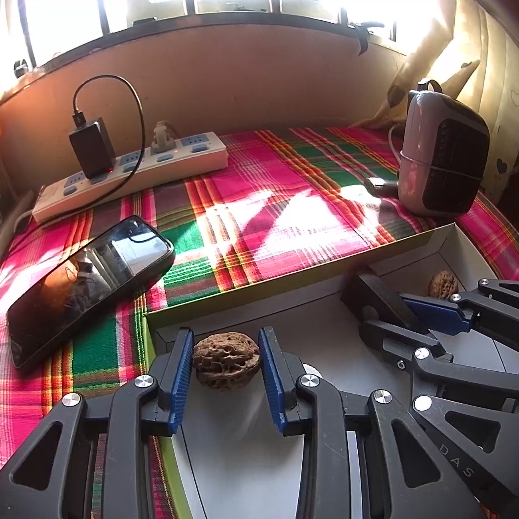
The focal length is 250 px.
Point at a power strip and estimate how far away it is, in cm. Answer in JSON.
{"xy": [197, 153], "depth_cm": 25.2}
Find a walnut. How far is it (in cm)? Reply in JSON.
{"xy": [226, 359], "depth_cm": 9.7}
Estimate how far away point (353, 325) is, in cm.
13.4
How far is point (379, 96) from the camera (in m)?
0.33
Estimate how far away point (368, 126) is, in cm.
36.7
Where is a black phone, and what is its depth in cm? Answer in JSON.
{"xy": [130, 256], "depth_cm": 17.8}
